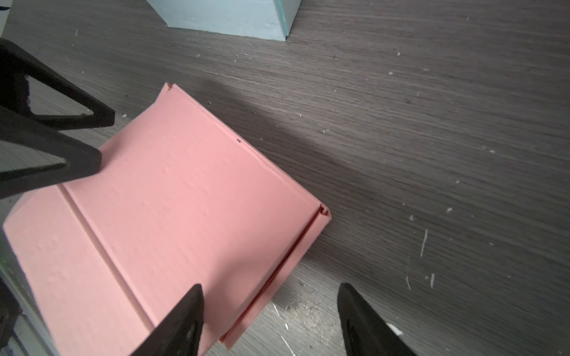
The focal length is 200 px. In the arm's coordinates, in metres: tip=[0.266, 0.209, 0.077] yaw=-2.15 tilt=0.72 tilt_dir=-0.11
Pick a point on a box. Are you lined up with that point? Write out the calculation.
Box: at (185, 200)
Where the gripper would land if it went straight down: (277, 286)
Offset right in the image ≈ -0.054 m
Offset up in the image ≈ 0.042 m
Image right, in the arm's axes = (cos(yaw), sin(yaw)) = (cos(-2.15), sin(-2.15)) = (-0.547, -0.837)
Image up, in the arm's axes = (-sin(yaw), cos(yaw)) = (0.837, -0.547)
Move = offset right × image right + offset up × image up = -0.054 × (-0.547, -0.837) + 0.042 × (0.837, -0.547) = (0.065, 0.022) m
Goal = tip + move = (0.266, 0.209) + (0.065, 0.022) = (0.331, 0.231) m
Distance to move = √(0.065² + 0.022²) = 0.069 m
Lined up (within 0.02 m)? 0.069 ≥ 0.02, so no
